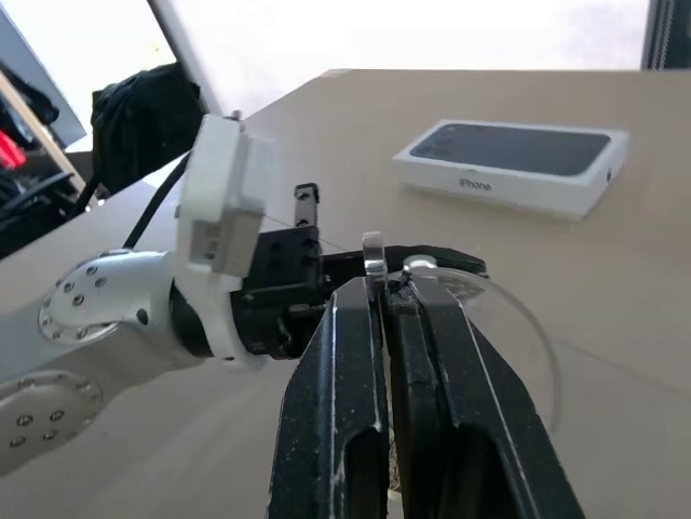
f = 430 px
- does the silver spoon near [374, 250] sit further than 50mm away from the lens
Return a boolean.
- true
- What's the depth to point [195, 243]? Reply in plain English.
- Maybe 158mm.
- camera to point [129, 298] distance pls
Reply in plain English.
- I'd estimate 194mm.
- Give the depth of point [260, 278] relative to the camera. Reply in plain English.
- Approximately 189mm.
